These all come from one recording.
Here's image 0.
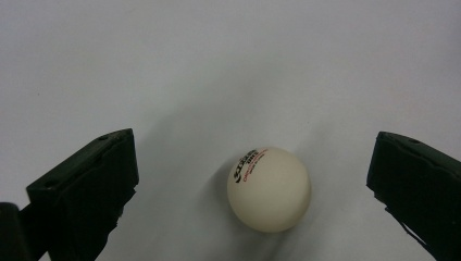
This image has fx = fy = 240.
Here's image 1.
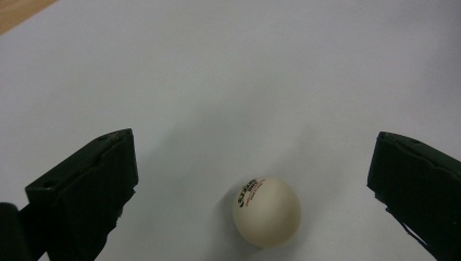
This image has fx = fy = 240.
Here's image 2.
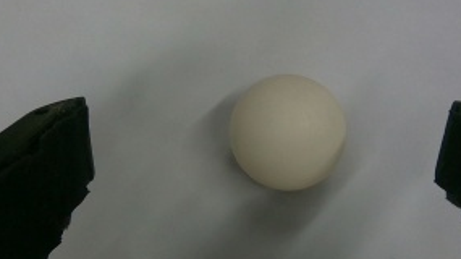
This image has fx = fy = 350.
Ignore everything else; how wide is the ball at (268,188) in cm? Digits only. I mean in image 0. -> 3.7
